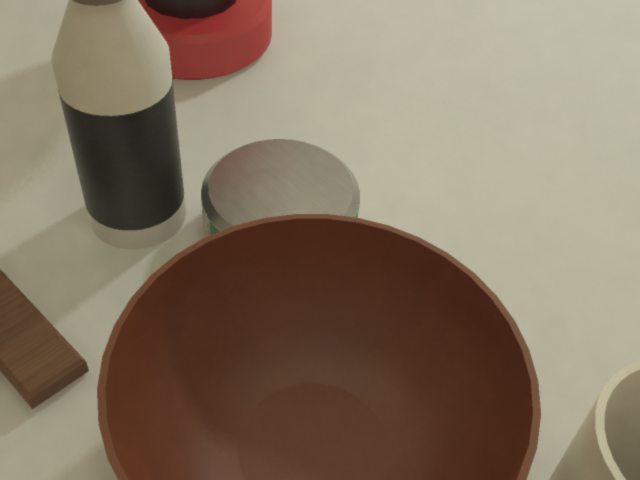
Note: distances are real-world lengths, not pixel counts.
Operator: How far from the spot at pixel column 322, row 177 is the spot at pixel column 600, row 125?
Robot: 21.7cm
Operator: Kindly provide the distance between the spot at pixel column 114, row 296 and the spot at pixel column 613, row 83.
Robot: 37.8cm
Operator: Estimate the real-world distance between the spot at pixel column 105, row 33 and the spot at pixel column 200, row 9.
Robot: 19.0cm
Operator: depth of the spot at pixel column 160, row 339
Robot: 33.4cm
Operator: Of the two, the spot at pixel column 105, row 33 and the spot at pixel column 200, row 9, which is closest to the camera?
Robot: the spot at pixel column 105, row 33
